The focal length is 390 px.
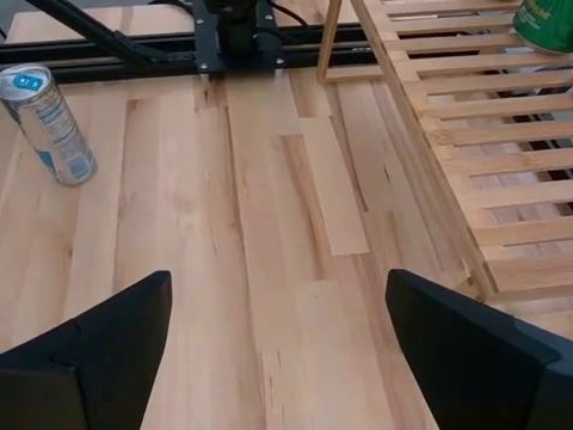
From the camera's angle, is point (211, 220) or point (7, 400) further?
point (211, 220)

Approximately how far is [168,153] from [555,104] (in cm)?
38.5

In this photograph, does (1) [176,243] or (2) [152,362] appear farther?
(1) [176,243]

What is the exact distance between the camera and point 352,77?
1.850 feet

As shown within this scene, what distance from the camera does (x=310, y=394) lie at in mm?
346

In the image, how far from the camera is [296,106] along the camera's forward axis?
0.53 m

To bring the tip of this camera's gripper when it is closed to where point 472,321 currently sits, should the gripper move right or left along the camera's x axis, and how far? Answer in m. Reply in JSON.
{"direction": "right", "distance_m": 0.036}

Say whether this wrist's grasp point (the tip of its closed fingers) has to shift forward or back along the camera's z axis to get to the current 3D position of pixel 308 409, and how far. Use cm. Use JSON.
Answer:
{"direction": "forward", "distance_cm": 23.0}

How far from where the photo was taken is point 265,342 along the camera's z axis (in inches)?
14.38

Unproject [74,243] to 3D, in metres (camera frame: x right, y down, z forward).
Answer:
(-0.230, 0.030, 0.396)

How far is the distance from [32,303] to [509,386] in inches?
16.29

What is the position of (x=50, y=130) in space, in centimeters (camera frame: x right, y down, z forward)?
(-23.2, -8.3, 35.7)

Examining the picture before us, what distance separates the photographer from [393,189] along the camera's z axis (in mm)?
475

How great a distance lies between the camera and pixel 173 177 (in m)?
0.45

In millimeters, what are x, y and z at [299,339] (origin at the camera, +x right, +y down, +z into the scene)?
(11, 119, 370)

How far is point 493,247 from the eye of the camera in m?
0.25

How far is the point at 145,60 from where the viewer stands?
20.33 inches

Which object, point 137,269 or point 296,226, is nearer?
point 137,269

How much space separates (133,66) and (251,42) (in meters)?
0.17

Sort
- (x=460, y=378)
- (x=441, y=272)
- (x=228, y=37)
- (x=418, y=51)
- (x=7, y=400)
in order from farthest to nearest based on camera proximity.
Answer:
(x=228, y=37)
(x=441, y=272)
(x=418, y=51)
(x=460, y=378)
(x=7, y=400)

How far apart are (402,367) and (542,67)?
0.29 metres

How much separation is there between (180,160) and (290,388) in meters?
0.29

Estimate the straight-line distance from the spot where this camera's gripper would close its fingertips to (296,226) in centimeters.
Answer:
32.5

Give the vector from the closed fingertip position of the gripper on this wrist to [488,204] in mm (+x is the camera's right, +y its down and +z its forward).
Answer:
(131, -26, 154)

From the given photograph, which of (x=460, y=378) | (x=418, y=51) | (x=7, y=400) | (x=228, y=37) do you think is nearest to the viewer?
(x=7, y=400)

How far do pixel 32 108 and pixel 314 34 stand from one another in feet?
1.36

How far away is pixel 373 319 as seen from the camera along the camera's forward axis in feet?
1.27
